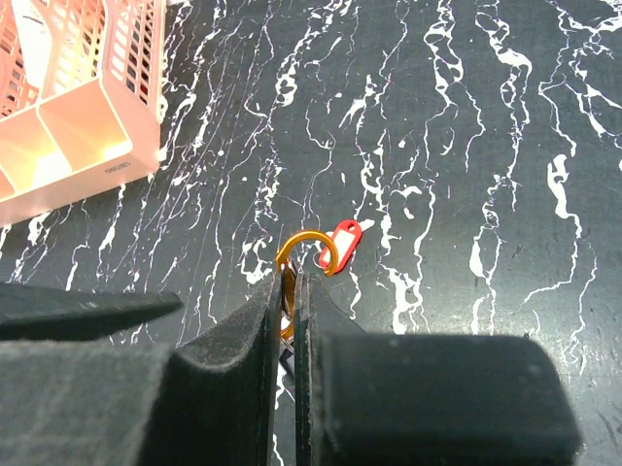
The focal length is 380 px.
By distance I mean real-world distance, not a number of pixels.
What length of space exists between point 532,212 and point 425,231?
0.078 m

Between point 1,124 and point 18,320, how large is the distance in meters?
0.396

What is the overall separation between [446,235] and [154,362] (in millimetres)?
286

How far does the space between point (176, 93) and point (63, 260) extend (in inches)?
9.26

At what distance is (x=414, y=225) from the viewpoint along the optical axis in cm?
30.6

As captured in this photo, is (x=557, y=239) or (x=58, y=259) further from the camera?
(x=58, y=259)

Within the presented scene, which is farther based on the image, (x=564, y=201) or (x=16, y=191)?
(x=16, y=191)

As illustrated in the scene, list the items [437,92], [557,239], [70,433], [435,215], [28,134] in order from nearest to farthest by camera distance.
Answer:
[70,433]
[557,239]
[435,215]
[437,92]
[28,134]

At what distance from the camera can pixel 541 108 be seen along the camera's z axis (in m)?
0.307

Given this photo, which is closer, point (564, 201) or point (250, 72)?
point (564, 201)

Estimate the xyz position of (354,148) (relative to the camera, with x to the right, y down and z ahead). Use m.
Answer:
(0.039, -0.081, 0.352)

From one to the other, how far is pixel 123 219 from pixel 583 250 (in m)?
0.424

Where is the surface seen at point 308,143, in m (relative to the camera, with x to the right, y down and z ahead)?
(-0.003, -0.091, 0.371)

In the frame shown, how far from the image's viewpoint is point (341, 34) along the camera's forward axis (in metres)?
0.410

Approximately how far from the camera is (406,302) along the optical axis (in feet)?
0.942

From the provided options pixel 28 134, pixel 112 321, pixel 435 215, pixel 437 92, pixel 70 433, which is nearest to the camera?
pixel 70 433

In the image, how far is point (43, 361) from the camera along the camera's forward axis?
3.5 centimetres

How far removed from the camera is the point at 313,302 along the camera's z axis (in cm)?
10.8

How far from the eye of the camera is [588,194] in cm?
27.2

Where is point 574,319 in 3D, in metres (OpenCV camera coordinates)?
(0.172, 0.055, 0.248)

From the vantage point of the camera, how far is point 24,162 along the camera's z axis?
0.449 meters

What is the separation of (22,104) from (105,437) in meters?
0.574

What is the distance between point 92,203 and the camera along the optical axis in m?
0.444
